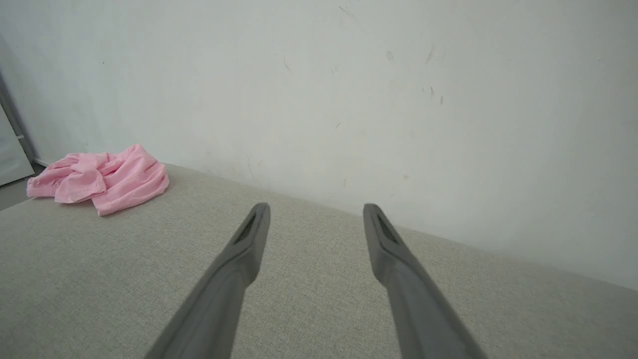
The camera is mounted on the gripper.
depth reading for the spot at (60, 278) (cm) = 26.1
distance between the spot at (60, 278) and the spot at (110, 249) (cm) = 5.5
the spot at (268, 160) observed depth (cm) = 61.9
range the spot at (283, 94) to the spot at (333, 23) (cm) = 16.9
the spot at (283, 94) compared to the spot at (107, 212), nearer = spot at (107, 212)
camera depth of the spot at (333, 23) (cm) = 42.0
range the spot at (430, 240) to the spot at (107, 212) (cm) = 50.3
